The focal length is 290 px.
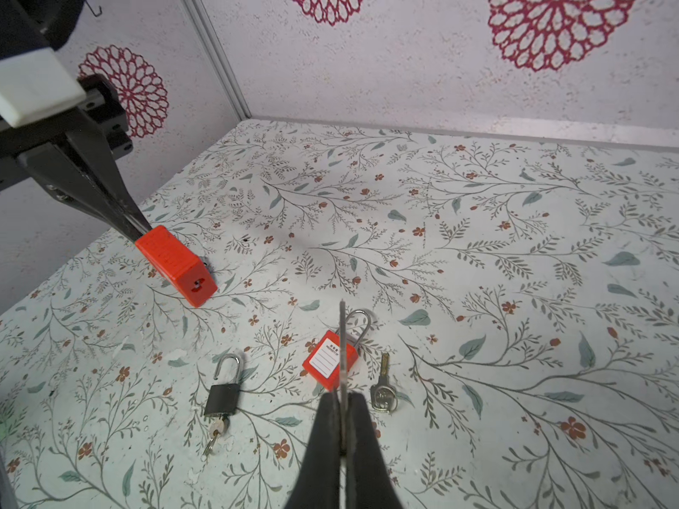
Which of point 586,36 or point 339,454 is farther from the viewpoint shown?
point 586,36

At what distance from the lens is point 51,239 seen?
23.66 inches

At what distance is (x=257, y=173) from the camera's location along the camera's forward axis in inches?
23.79

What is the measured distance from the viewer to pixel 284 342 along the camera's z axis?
34.5cm

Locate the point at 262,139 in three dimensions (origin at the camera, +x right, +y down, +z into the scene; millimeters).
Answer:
(-189, -266, 698)

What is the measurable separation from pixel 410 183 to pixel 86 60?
2.240ft

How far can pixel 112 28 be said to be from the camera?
1.929 ft

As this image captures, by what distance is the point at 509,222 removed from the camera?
0.366 meters

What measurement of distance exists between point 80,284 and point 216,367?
0.369 m

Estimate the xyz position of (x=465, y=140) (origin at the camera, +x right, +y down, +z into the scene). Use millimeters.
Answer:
(222, -188, 492)

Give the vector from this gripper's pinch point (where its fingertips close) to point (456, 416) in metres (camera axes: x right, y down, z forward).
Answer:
(0.104, 0.087, 0.160)

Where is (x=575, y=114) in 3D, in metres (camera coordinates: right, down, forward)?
(0.375, -0.209, 0.440)

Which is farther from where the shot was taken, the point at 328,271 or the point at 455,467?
the point at 328,271

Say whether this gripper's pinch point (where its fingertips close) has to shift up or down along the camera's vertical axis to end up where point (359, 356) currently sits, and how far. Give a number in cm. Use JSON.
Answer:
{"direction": "down", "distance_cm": 5.5}

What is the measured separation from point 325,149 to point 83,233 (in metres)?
0.563

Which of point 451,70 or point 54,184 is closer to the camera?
point 54,184

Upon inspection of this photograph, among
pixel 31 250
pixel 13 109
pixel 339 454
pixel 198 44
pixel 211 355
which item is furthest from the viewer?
pixel 198 44

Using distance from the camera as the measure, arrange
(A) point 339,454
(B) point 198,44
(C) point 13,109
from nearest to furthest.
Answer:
(A) point 339,454 < (C) point 13,109 < (B) point 198,44

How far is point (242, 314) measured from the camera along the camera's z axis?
1.266 feet

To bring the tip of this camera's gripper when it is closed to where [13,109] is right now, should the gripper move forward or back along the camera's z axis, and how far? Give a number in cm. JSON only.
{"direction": "forward", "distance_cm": 3.3}

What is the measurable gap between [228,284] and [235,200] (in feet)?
0.656

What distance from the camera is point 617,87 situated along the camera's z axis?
394 millimetres

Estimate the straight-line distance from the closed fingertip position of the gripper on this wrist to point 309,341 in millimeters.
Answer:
249

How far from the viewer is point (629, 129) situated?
16.31 inches

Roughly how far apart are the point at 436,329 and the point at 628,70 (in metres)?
0.432

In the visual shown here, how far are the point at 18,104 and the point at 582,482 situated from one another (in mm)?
401

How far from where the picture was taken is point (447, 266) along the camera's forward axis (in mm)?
350
